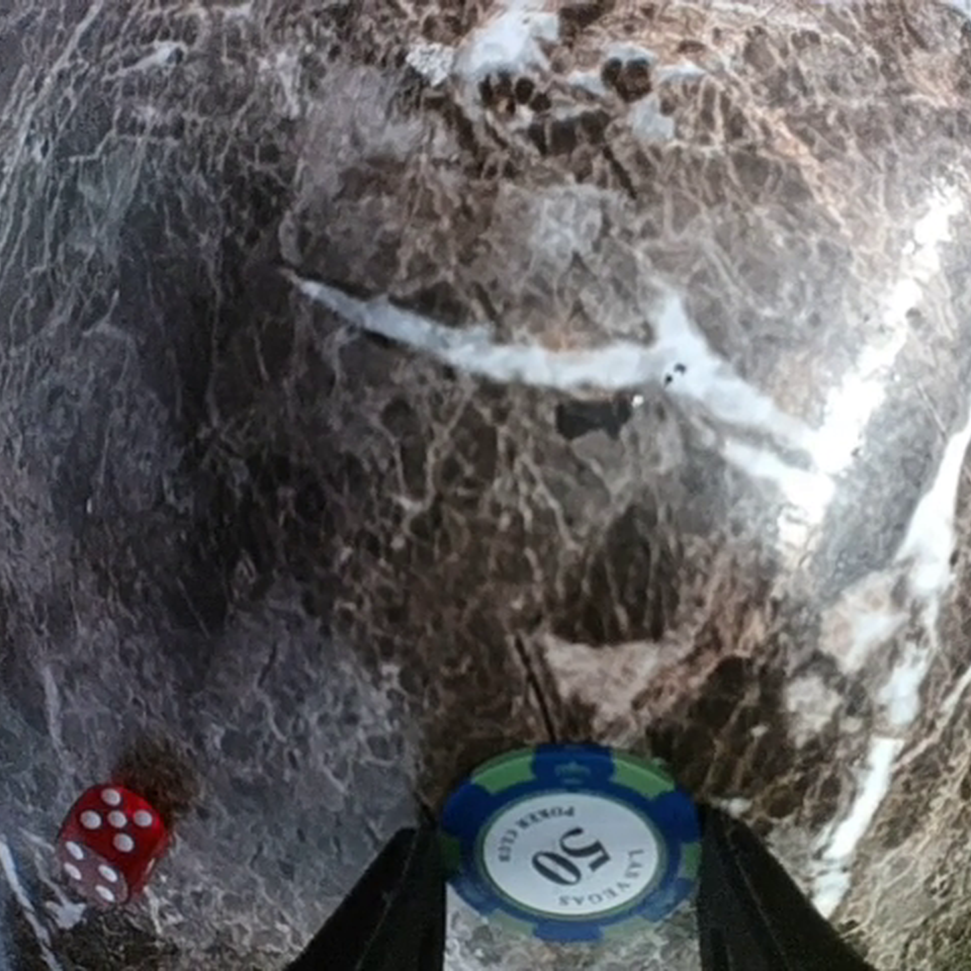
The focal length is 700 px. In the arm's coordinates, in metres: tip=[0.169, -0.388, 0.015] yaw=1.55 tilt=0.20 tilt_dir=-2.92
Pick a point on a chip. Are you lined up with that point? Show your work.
Chip: at (569, 840)
Spot straight below the gripper: (572, 856)
Gap right in the picture ≈ 0.000 m
Gap up in the picture ≈ 0.004 m
Picture right, in the arm's axes = (cos(yaw), sin(yaw)) = (cos(1.55), sin(1.55)) = (0.021, 1.000)
Picture up, in the arm's axes = (-sin(yaw), cos(yaw)) = (-1.000, 0.021)
Move = gap right · picture right + gap up · picture up = 0.000 · (0.021, 1.000) + 0.004 · (-1.000, 0.021) = (-0.004, 0.000) m
Goal = tip + move = (0.169, -0.388) + (-0.004, 0.000) = (0.165, -0.388) m
Distance to move = √((-0.004)² + 0.000²) = 0.004 m
Lined up (within 0.02 m)? 0.004 < 0.02, so yes
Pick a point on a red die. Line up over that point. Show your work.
Red die: at (112, 844)
Spot straight below the gripper: (572, 856)
Gap right in the picture ≈ -0.074 m
Gap up in the picture ≈ -0.002 m
Picture right, in the arm's axes = (cos(yaw), sin(yaw)) = (cos(1.55), sin(1.55)) = (0.021, 1.000)
Picture up, in the arm's axes = (-sin(yaw), cos(yaw)) = (-1.000, 0.021)
Move = gap right · picture right + gap up · picture up = -0.074 · (0.021, 1.000) + (-0.002) · (-1.000, 0.021) = (0.000, -0.074) m
Goal = tip + move = (0.169, -0.388) + (0.000, -0.074) = (0.169, -0.462) m
Distance to move = √(0.000² + (-0.074)²) = 0.074 m
Already lined up (within 0.02 m)? 0.074 ≥ 0.02, so no
